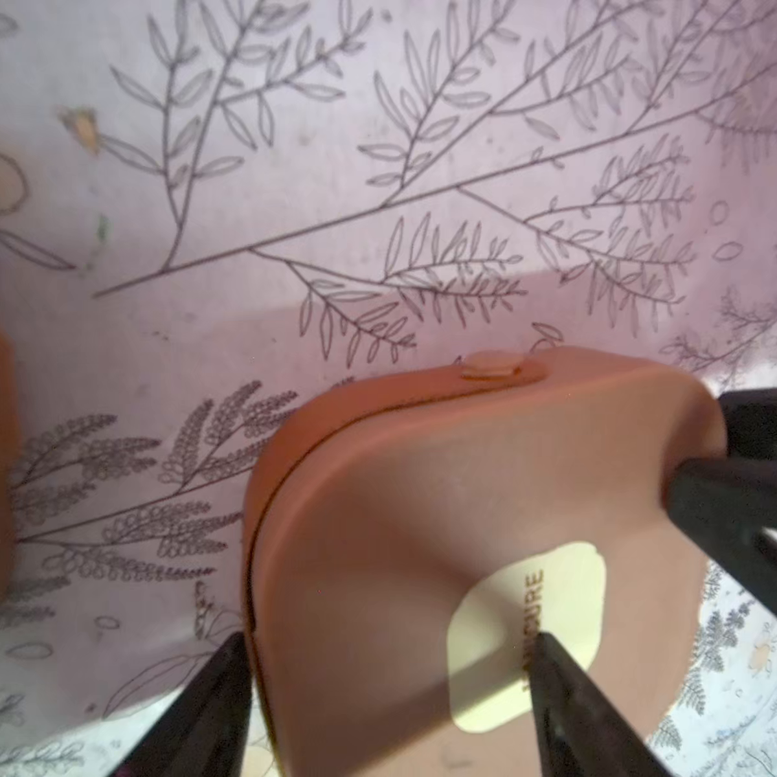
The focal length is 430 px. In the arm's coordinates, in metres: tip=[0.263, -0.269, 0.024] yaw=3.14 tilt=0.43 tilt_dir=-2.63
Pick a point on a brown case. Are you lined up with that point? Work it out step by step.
Brown case: pixel (441, 487)
Spot straight below the gripper: (396, 645)
Error right in the picture ≈ 0.003 m
Error up in the picture ≈ 0.041 m
Picture right, in the arm's axes = (cos(yaw), sin(yaw)) = (cos(3.14), sin(3.14)) = (-1.000, 0.002)
Picture up, in the arm's axes = (-sin(yaw), cos(yaw)) = (-0.002, -1.000)
Move = error right * picture right + error up * picture up = 0.003 * (-1.000, 0.002) + 0.041 * (-0.002, -1.000) = (-0.003, -0.041) m
New position = tip + move = (0.263, -0.269) + (-0.003, -0.041) = (0.260, -0.310) m
Length of the move = sqrt((-0.003)^2 + (-0.041)^2) = 0.041 m
Lined up (within 0.02 m)? 0.041 >= 0.02, so no
